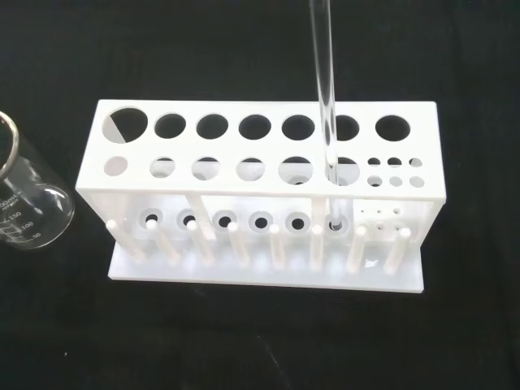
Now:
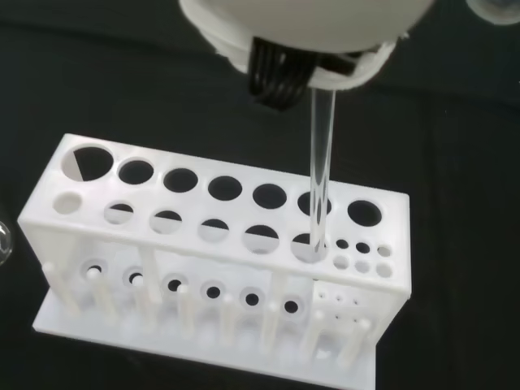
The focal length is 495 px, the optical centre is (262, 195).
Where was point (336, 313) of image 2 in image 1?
[378, 224]
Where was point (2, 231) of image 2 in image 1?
[61, 196]
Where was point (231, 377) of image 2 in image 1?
[290, 294]
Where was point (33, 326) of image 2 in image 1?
[109, 275]
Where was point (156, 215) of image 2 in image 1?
[196, 163]
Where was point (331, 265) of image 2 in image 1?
[366, 183]
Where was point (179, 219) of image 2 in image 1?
[218, 164]
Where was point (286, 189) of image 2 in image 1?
[313, 118]
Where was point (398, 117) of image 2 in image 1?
[419, 17]
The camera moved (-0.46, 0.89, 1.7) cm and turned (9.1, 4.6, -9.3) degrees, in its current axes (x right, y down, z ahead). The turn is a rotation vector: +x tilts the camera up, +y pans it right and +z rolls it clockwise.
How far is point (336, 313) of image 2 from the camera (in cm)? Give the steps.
Same point in image 1: (378, 224)
Lens distortion: small
Without the rotation = (378, 224) rotated by (-9.1, -4.6, 9.3) degrees = (327, 318)
Disparity in x = 327 - 336 = -9 px, too small to triangulate
Depth: about 33.9 cm
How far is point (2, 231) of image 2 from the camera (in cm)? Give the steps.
Same point in image 1: (61, 196)
Lens distortion: small
Without the rotation = (61, 196) rotated by (-9.1, -4.6, 9.3) degrees = (7, 239)
Disparity in y = 239 - 231 = 8 px, too small to triangulate
Depth: about 36.2 cm
